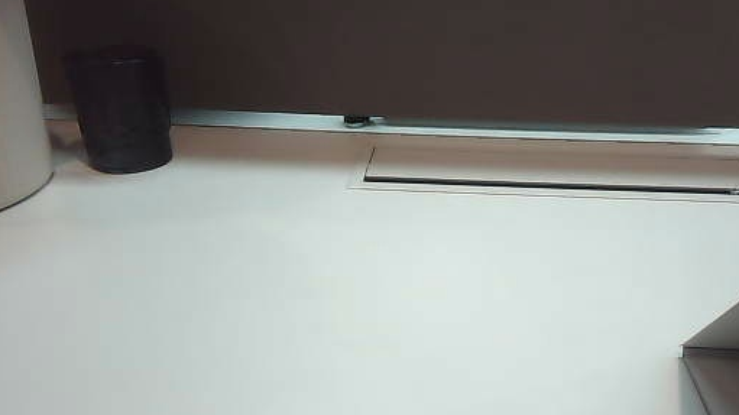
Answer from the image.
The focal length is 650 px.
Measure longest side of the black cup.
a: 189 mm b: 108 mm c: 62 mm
b: 108 mm
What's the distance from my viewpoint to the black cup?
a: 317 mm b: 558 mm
b: 558 mm
